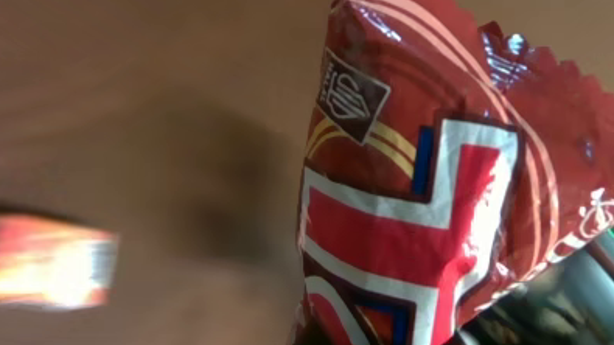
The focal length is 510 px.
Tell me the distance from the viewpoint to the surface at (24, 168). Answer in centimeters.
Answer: Roughly 39.9 cm.
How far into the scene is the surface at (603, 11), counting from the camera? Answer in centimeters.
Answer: Estimated at 69.5 cm.
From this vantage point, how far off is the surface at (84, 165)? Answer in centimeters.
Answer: Maybe 43.2 cm.
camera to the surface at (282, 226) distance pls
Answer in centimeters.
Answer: Roughly 57.3 cm.
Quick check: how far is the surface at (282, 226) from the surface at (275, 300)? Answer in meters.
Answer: Best guess: 0.080 m.
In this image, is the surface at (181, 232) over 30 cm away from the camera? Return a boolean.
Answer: true
